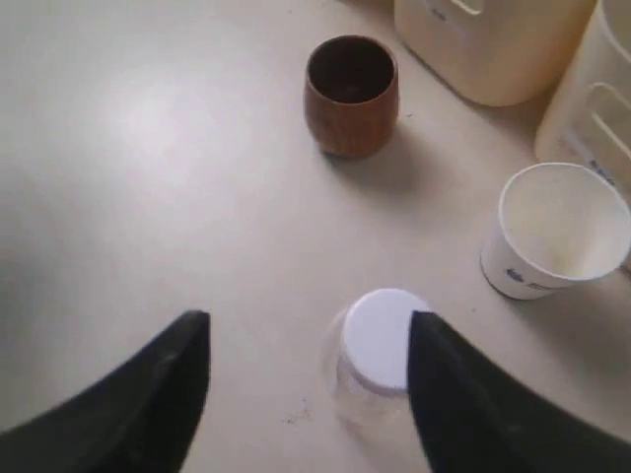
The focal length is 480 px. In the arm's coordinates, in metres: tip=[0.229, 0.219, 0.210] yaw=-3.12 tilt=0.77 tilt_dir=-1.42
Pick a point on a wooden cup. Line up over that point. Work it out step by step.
Wooden cup: pixel (352, 95)
Where the gripper would land: (346, 397)
Gap right in the picture ≈ 0.009 m
Gap up in the picture ≈ 0.233 m
Picture right, in the arm's axes = (cos(yaw), sin(yaw)) = (cos(-3.12), sin(-3.12)) = (-1.000, -0.022)
Picture up, in the arm's axes = (-sin(yaw), cos(yaw)) = (0.022, -1.000)
Move = gap right × picture right + gap up × picture up = 0.009 × (-1.000, -0.022) + 0.233 × (0.022, -1.000) = (-0.004, -0.233) m
New position = tip + move = (0.229, 0.219) + (-0.004, -0.233) = (0.225, -0.014) m
Distance to move = √((-0.004)² + (-0.233)²) = 0.233 m
Lined up before moving (within 0.02 m)? 0.233 ≥ 0.02, so no
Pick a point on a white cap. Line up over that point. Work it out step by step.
White cap: pixel (380, 340)
Where the gripper would land: (346, 397)
Gap right in the picture ≈ 0.019 m
Gap up in the picture ≈ 0.013 m
Picture right, in the arm's axes = (cos(yaw), sin(yaw)) = (cos(-3.12), sin(-3.12)) = (-1.000, -0.022)
Picture up, in the arm's axes = (-sin(yaw), cos(yaw)) = (0.022, -1.000)
Move = gap right × picture right + gap up × picture up = 0.019 × (-1.000, -0.022) + 0.013 × (0.022, -1.000) = (-0.019, -0.013) m
New position = tip + move = (0.229, 0.219) + (-0.019, -0.013) = (0.210, 0.206) m
Distance to move = √((-0.019)² + (-0.013)²) = 0.023 m
Lined up before moving (within 0.02 m)? 0.023 ≥ 0.02, so no
